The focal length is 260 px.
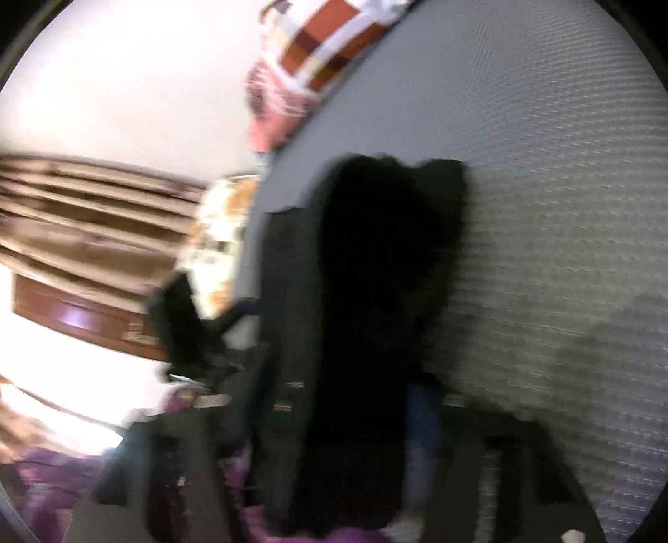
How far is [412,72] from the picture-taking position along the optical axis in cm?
16.7

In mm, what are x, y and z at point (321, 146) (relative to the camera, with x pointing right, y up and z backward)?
(-16, 194, -329)

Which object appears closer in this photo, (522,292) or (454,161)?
(522,292)

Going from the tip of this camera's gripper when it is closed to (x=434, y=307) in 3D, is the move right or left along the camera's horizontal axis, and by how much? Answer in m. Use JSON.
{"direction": "right", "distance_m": 0.046}

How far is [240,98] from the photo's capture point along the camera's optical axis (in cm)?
58.6

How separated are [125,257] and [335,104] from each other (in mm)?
1278

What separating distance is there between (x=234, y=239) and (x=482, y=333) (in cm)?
89.9

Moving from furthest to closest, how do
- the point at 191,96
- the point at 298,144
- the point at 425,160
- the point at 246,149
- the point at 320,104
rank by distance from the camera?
the point at 246,149
the point at 191,96
the point at 298,144
the point at 320,104
the point at 425,160

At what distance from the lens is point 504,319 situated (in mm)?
83

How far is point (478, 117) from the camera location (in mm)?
105

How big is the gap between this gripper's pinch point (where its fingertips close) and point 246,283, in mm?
497

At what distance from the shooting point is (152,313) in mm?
214

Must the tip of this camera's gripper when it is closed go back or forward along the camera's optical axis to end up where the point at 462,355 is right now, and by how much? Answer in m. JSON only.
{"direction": "back", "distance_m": 0.033}

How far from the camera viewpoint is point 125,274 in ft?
3.222

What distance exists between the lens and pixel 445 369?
10.2 centimetres

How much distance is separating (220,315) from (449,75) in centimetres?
35.2

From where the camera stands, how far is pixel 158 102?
1.812 ft

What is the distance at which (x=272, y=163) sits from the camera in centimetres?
70.4

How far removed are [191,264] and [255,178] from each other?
433 mm

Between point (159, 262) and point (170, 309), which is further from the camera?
point (159, 262)

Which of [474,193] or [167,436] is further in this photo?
[474,193]

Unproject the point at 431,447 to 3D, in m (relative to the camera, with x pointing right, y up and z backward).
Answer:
(0.030, -0.050, -0.062)

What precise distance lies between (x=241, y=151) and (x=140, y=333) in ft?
3.481

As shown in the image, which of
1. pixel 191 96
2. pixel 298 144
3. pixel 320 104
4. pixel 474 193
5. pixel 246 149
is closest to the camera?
pixel 474 193

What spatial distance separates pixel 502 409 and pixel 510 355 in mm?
21

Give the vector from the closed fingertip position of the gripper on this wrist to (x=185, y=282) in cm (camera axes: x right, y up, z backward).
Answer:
(-17.7, 3.6, -14.0)

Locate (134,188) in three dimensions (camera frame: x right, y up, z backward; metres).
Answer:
(-1.039, 0.494, -0.977)
